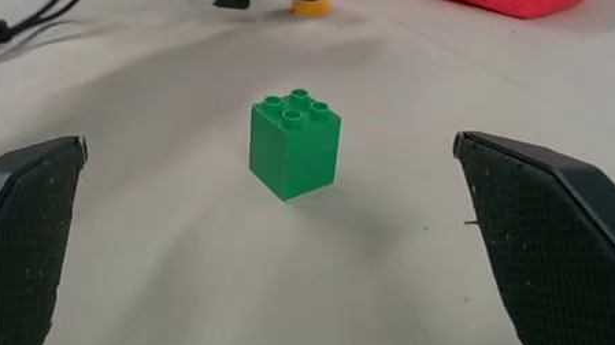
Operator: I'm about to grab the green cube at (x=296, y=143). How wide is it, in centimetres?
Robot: Measured across, the green cube at (x=296, y=143) comes to 4.4 cm.
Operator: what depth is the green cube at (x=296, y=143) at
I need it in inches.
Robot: The green cube at (x=296, y=143) sits 9.7 in from the camera.
